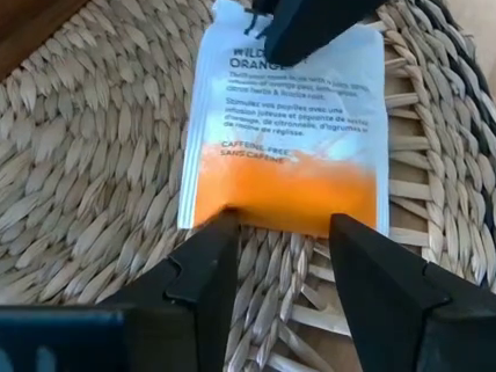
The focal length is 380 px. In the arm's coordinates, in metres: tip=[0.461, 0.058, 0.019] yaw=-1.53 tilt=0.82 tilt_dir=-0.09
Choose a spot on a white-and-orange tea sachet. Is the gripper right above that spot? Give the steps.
White-and-orange tea sachet: pixel (283, 117)
Where the gripper would land: (291, 233)
Offset right in the picture: about -0.004 m
Offset up in the picture: about 0.033 m
Picture right, in the arm's axes = (cos(yaw), sin(yaw)) = (cos(-1.53), sin(-1.53)) = (0.041, -0.999)
Picture up, in the arm's axes = (-sin(yaw), cos(yaw)) = (0.999, 0.041)
Move = offset right * picture right + offset up * picture up = -0.004 * (0.041, -0.999) + 0.033 * (0.999, 0.041) = (0.033, 0.005) m
Goal = tip + move = (0.461, 0.058) + (0.033, 0.005) = (0.494, 0.063) m
Length of the move = sqrt(0.033^2 + 0.005^2) = 0.033 m
Lined up (within 0.02 m)? 0.033 >= 0.02, so no
